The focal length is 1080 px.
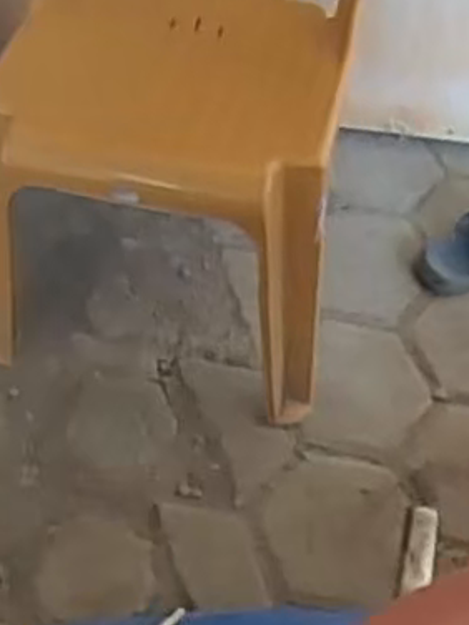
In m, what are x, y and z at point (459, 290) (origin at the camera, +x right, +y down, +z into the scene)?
(0.313, -0.033, 1.519)

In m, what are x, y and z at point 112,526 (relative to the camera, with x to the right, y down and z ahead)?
(-0.147, 0.253, 1.331)

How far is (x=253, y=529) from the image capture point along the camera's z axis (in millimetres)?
1333

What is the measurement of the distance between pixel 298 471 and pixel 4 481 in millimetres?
365

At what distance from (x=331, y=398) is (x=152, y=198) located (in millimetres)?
450

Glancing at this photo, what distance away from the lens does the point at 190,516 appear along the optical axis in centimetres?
132.7

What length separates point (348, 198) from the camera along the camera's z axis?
160.0cm

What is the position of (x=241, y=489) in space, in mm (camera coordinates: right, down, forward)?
(9, 214, 1359)

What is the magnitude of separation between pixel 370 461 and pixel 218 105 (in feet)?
1.630

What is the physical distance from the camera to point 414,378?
146.6 centimetres

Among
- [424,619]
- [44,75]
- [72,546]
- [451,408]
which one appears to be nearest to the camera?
[424,619]

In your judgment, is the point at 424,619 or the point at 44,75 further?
the point at 44,75

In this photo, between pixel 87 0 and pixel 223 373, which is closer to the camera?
pixel 87 0

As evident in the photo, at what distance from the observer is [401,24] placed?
129.0 cm

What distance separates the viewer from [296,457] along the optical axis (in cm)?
140.3

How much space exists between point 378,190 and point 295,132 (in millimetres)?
346

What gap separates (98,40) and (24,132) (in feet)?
0.464

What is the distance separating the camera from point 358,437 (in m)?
1.425

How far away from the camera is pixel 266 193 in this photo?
45.33 inches

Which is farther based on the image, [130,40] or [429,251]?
[429,251]

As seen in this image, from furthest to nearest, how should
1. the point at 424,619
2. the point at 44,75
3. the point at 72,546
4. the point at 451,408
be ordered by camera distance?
the point at 451,408 > the point at 72,546 > the point at 44,75 > the point at 424,619

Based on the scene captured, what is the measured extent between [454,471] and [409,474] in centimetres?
5.6

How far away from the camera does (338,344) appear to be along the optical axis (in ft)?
4.850
